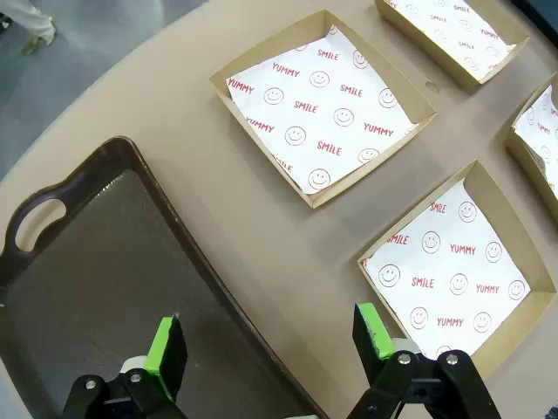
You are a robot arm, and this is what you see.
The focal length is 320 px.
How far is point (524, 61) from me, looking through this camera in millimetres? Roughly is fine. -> 256 millimetres
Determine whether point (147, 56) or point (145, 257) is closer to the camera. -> point (145, 257)
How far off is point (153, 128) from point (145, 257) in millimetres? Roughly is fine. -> 120 millimetres
